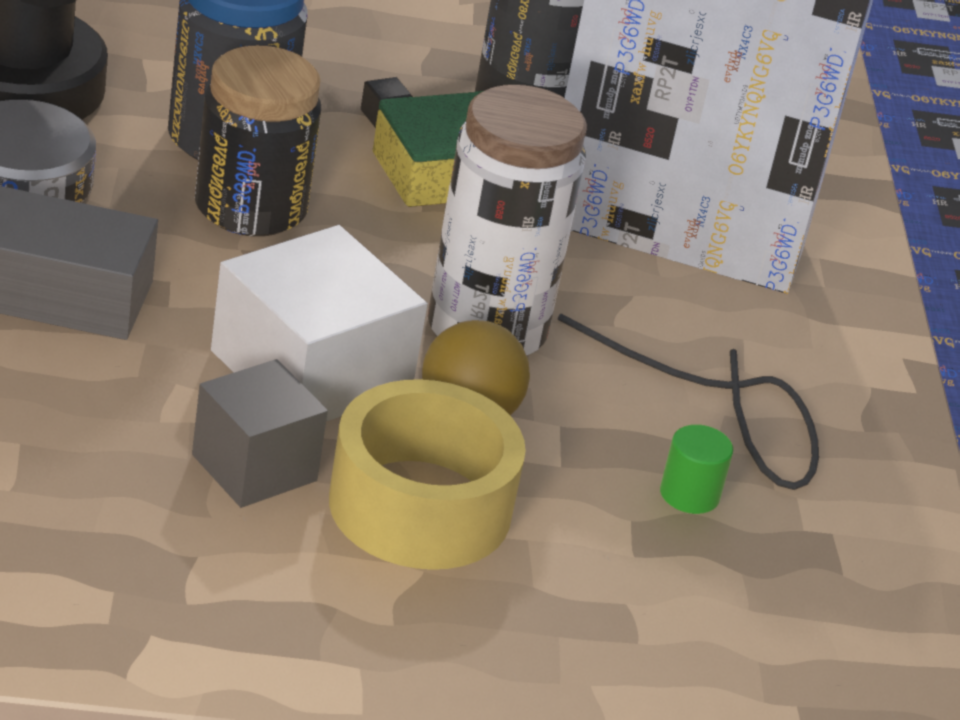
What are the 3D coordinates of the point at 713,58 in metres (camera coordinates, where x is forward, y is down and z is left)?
(1.502, -0.178, -0.138)

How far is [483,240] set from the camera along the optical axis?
1424 mm

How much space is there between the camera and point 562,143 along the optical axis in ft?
4.58

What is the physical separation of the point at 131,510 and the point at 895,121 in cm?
195.9

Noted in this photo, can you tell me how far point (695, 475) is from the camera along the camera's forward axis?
1.38m

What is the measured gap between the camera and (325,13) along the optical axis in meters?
1.77

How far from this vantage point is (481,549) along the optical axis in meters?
1.33

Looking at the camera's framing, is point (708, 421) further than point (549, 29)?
No

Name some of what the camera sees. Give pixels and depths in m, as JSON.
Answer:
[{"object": "cube", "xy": [259, 432], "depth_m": 1.318}]

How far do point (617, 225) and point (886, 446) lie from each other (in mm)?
230

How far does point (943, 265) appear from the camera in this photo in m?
2.89

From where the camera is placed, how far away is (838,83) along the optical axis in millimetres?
1488

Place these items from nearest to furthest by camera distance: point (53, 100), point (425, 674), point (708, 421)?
point (425, 674), point (708, 421), point (53, 100)

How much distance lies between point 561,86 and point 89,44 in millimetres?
304

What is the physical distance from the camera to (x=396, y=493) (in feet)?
4.27

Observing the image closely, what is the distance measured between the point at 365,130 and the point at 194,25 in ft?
0.53

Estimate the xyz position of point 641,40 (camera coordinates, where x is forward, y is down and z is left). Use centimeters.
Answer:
(150.9, -18.9, -9.6)

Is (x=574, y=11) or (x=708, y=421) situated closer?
(x=708, y=421)
